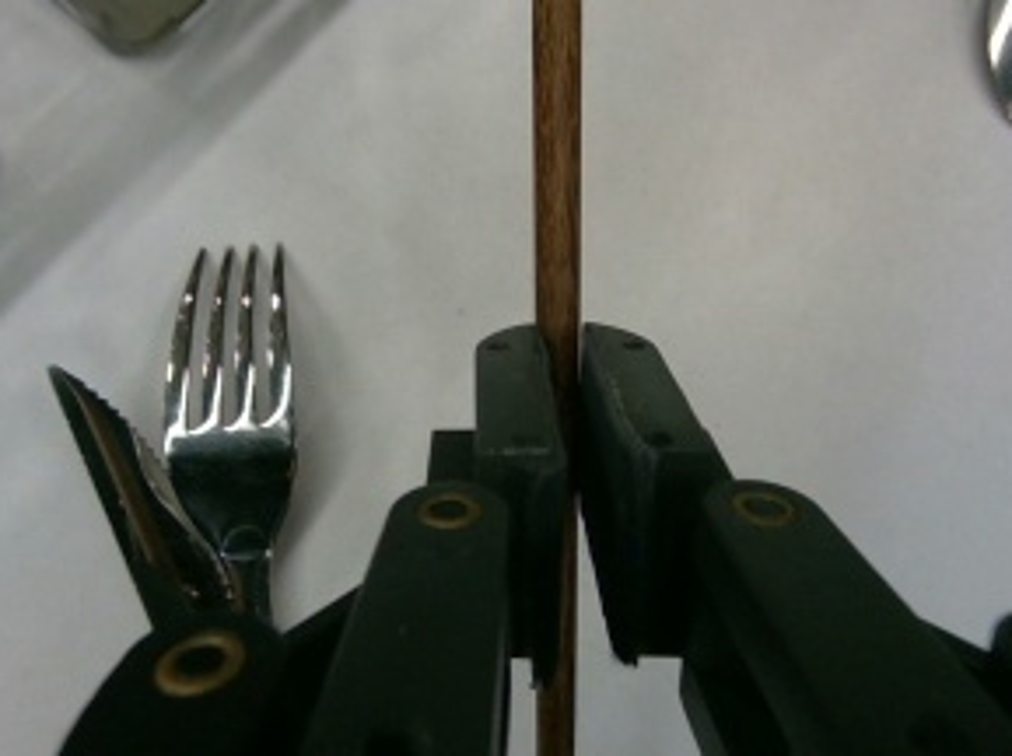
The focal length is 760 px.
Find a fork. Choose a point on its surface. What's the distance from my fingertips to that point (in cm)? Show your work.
Where the fingertips would meet: pixel (561, 386), depth ≈ 11.4 cm
Fork: pixel (225, 435), depth ≈ 14.5 cm
Ahead = object depth − fingertip depth = 14.5 − 11.4 = 3.1 cm
Right of the fingertips ≈ -6.2 cm
Down from the fingertips ≈ 1.2 cm
Distance = √(ahead² + right² + down²) = √(3.1² + (-6.2)² + 1.2²) = 7.0 cm
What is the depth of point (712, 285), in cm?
17.3
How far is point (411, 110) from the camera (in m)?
0.17
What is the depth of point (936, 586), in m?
0.17
